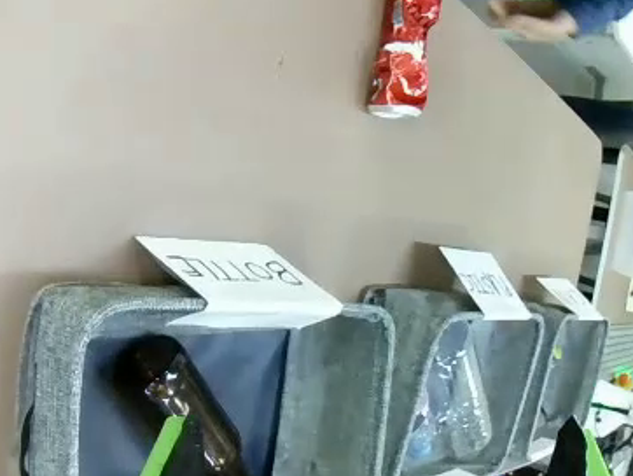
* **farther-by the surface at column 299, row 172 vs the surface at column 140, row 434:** 4 inches
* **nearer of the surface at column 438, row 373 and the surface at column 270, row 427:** the surface at column 270, row 427
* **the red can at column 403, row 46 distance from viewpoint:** 22 inches
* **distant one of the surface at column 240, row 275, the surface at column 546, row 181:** the surface at column 546, row 181
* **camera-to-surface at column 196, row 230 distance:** 19 inches
